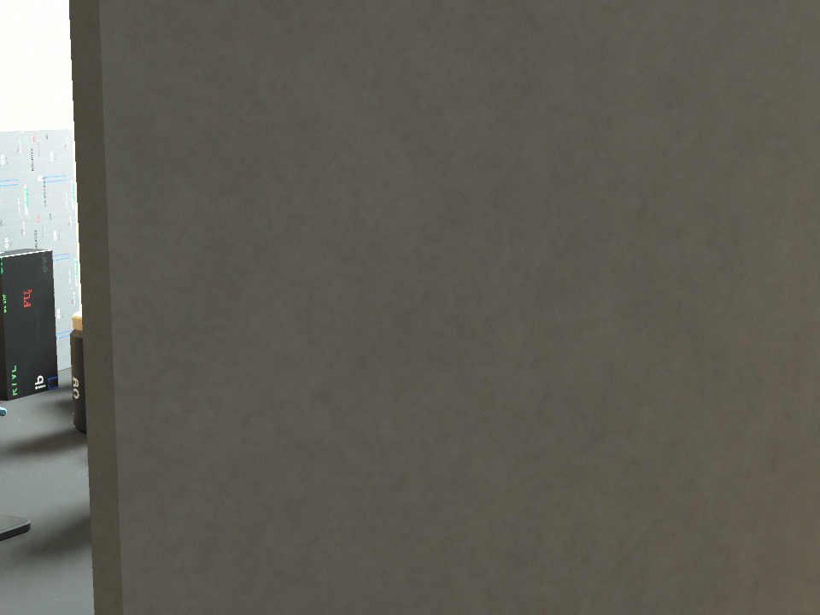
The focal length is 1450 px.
more distant of the box located at <27, 324> / the point at <52, 122>: the point at <52, 122>
range to the point at <44, 325>: 1.67 m
the point at <60, 337> depth from viewpoint: 1.80 m
depth of the point at <162, 202>: 0.65 m
